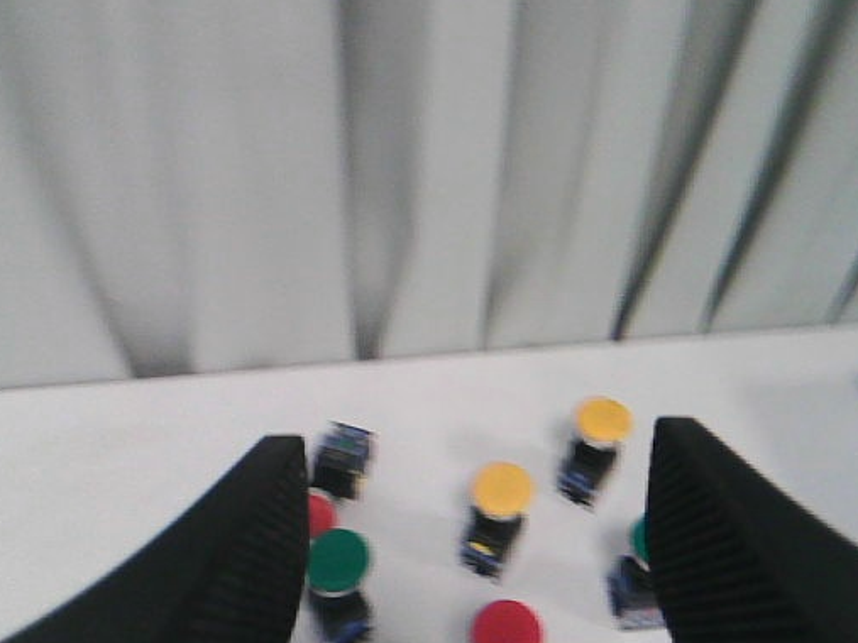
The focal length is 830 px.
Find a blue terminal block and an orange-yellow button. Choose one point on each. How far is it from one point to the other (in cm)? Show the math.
Blue terminal block: at (342, 457), depth ~ 56.7 cm
Orange-yellow button: at (606, 420), depth ~ 55.2 cm
Difference across the image ~ 18.1 cm
Depth difference = 56.7 - 55.2 = 1.5 cm
Distance = sqrt(difference across the image**2 + depth difference**2) = sqrt(18.1**2 + 1.5**2) = 18.2 cm
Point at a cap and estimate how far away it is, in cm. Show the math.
Pixel: (508, 635)
Edge pixels: (471, 636), (542, 636)
Apparent span = 542 - 471 = 71 px
Physical span ~ 3.7 cm
Distance = focal length * physical span / apparent span = 830 * 3.7 / 71 = 43.3 cm
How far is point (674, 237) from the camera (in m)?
0.652
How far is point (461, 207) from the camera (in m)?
0.587
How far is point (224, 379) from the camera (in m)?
0.657
